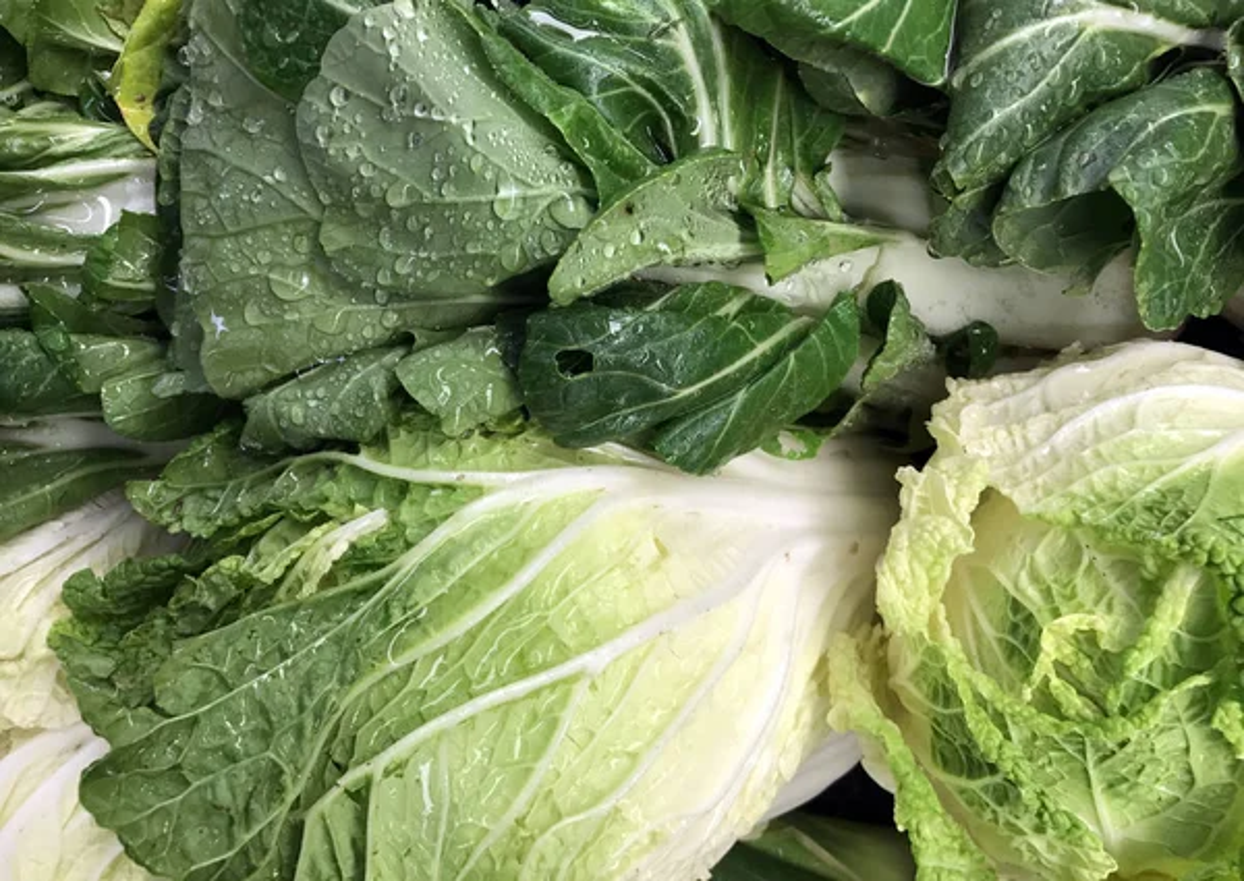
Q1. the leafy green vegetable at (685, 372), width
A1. Approximately 5.9cm

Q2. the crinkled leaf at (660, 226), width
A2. Approximately 2.8cm

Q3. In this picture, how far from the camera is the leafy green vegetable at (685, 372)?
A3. Approximately 54.6cm

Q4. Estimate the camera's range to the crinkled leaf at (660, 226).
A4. Approximately 53.5cm

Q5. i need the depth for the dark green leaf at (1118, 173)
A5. Approximately 52.5cm

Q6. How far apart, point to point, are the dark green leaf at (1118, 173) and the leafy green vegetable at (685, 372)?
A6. Approximately 14.6cm

